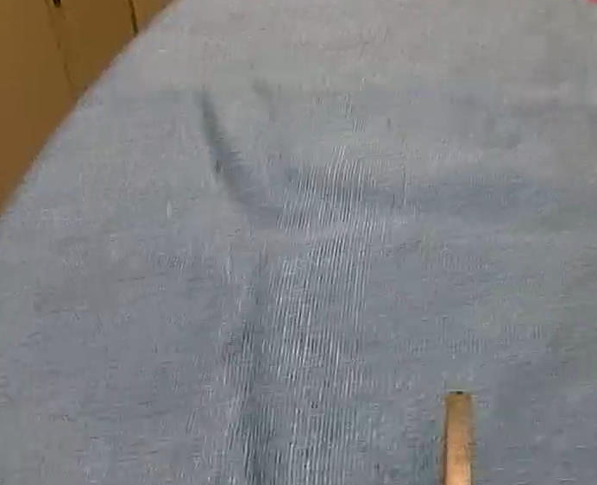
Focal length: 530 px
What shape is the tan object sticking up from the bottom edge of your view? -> It is a narrow, straight stick shape with a blunt end.
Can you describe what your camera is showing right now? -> I see a wrinkled blue-grey cloth spread over a surface with a curved edge, a tan stick-like object poking in at the bottom right, and a brownish area at the top left.
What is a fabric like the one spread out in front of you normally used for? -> A fabric like this is normally used to cover and protect a surface such as a table.
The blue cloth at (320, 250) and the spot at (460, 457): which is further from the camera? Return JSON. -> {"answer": "blue cloth"}
